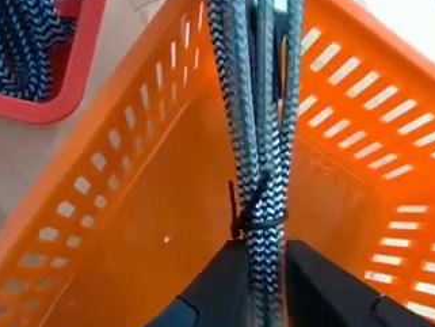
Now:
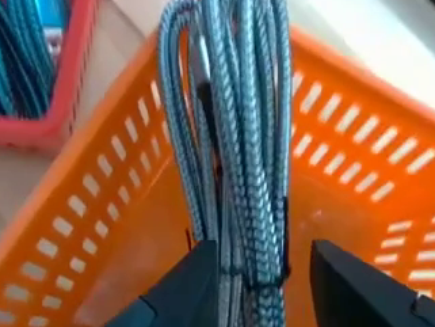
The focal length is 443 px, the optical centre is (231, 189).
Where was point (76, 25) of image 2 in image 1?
out of view
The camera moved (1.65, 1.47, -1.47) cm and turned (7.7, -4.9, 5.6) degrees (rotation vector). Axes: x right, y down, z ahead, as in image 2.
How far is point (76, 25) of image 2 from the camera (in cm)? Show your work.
Same point in image 1: out of view, so can't triangulate
Depth by eye ≈ 12.1 cm
